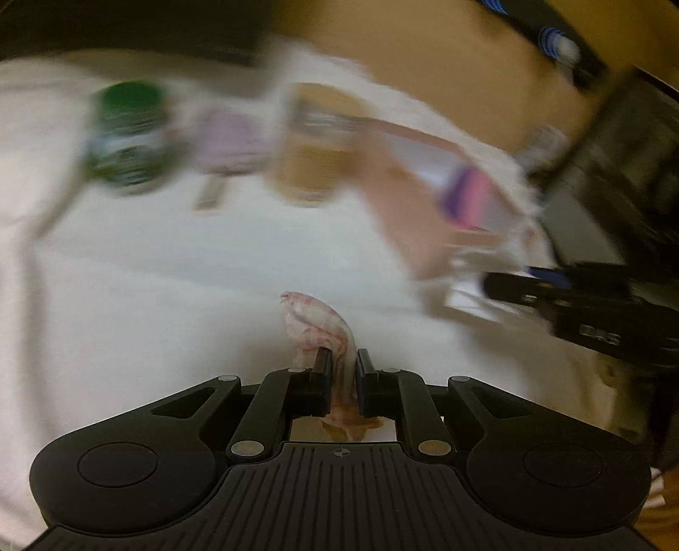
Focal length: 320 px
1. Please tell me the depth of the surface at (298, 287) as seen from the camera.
Looks like 0.236 meters.
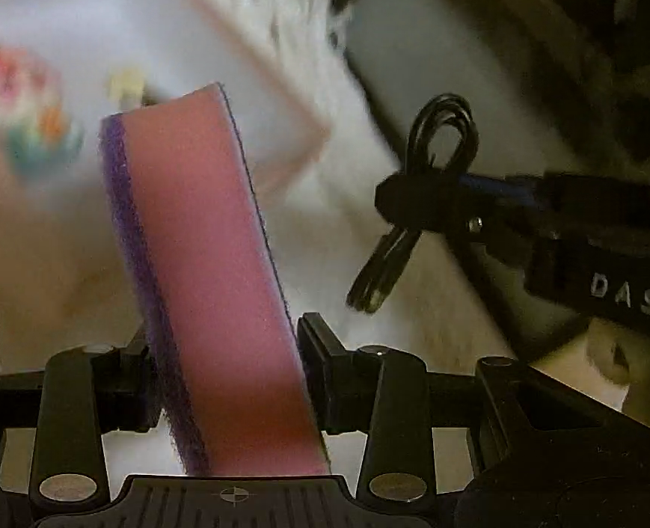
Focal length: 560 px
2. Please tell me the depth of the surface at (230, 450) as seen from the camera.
Looks like 0.099 meters.
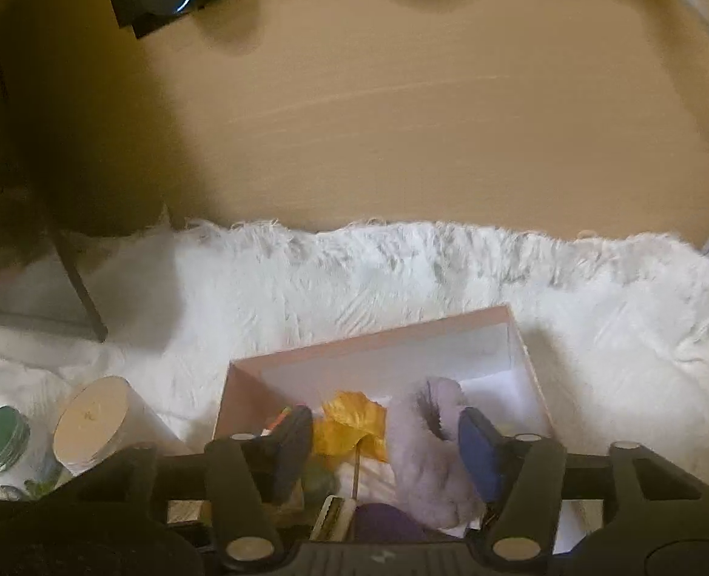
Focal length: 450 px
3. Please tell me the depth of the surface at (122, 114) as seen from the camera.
Looks like 0.380 meters.
